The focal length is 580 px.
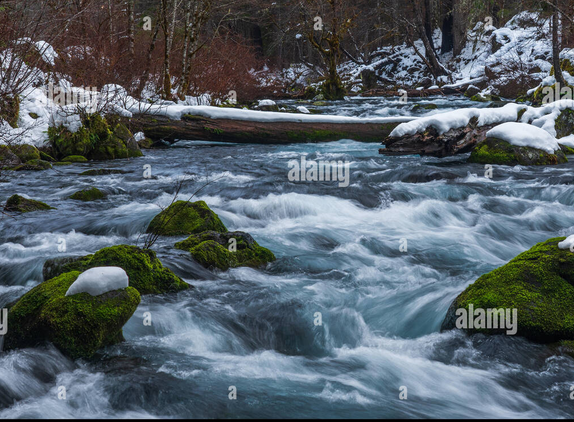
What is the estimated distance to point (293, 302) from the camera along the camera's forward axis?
5442 mm

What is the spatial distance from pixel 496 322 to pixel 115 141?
9898 mm

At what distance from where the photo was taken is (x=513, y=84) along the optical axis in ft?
72.2

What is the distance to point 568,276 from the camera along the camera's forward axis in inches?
175

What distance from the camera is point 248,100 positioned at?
74.6 feet

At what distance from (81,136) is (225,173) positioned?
342 cm

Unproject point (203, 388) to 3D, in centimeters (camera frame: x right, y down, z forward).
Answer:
(-56, 119, 399)

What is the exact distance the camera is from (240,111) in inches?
549

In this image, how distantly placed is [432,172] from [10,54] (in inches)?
275

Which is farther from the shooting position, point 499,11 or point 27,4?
point 499,11

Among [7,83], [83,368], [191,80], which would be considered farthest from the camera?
[191,80]

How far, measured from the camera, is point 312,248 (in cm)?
722

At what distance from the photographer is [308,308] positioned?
535 centimetres

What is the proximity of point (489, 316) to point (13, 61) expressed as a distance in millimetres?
6492

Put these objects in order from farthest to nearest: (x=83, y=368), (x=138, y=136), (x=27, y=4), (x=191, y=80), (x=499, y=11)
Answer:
(x=499, y=11) → (x=191, y=80) → (x=138, y=136) → (x=27, y=4) → (x=83, y=368)

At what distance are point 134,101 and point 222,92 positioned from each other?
658 centimetres

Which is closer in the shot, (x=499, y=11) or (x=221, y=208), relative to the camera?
(x=221, y=208)

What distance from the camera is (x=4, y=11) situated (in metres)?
6.83

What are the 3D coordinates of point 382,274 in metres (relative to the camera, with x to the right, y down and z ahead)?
(1.03, 0.69, 6.33)

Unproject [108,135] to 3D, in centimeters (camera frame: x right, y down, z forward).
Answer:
(-372, -159, 1244)

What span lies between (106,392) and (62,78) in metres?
10.1

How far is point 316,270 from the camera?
6426mm

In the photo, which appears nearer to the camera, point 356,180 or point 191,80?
point 356,180
